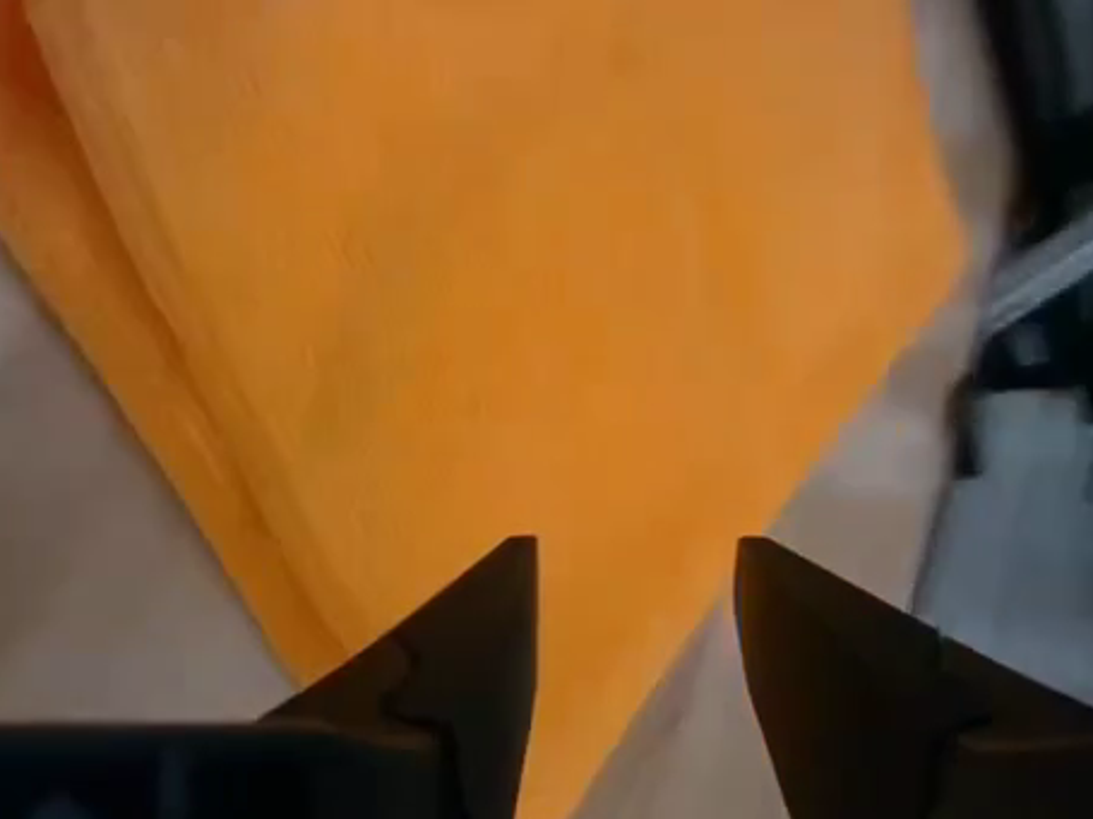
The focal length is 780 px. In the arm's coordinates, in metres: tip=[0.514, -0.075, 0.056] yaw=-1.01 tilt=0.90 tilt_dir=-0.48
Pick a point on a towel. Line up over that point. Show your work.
Towel: at (520, 265)
Going straight down, the gripper lands at: (419, 553)
Offset right in the image ~ 0.021 m
Offset up in the image ~ 0.059 m
Image right, in the arm's axes = (cos(yaw), sin(yaw)) = (cos(-1.01), sin(-1.01)) = (0.532, -0.847)
Image up, in the arm's axes = (-sin(yaw), cos(yaw)) = (0.847, 0.532)
Move = offset right * image right + offset up * image up = 0.021 * (0.532, -0.847) + 0.059 * (0.847, 0.532) = (0.061, 0.014) m
New position = tip + move = (0.514, -0.075) + (0.061, 0.014) = (0.575, -0.061) m
Length of the move = sqrt(0.061**2 + 0.014**2) = 0.063 m
Lined up before the move (within 0.02 m)? 0.063 >= 0.02, so no
